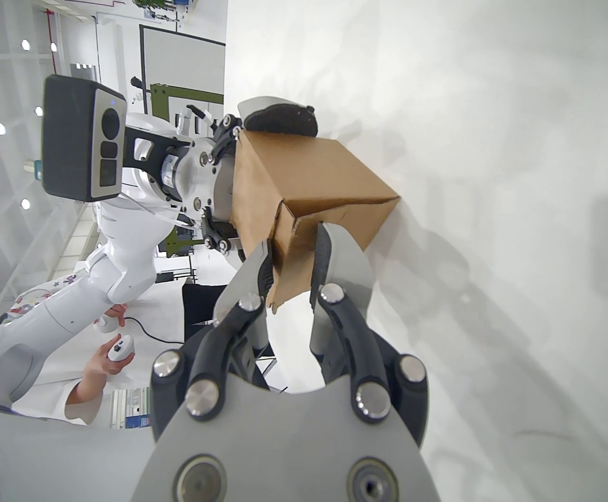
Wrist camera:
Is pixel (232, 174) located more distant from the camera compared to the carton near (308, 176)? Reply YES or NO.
YES
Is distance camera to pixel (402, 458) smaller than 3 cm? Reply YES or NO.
NO
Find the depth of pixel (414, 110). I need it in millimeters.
122 mm
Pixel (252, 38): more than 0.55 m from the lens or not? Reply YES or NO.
NO
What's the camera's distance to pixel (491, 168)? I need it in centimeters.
9.4 cm
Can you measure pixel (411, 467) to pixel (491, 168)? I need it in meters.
0.111 m
